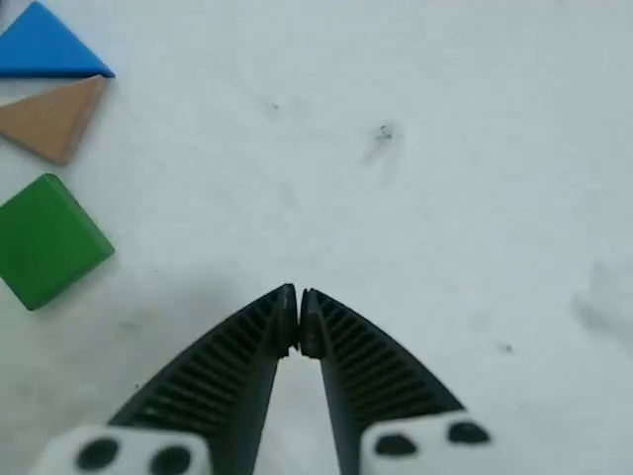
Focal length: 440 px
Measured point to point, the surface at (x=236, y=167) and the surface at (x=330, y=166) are 36mm apart.
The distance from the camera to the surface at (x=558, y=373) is 179mm.
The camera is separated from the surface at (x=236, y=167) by 171mm.
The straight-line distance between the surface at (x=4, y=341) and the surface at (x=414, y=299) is 157mm.
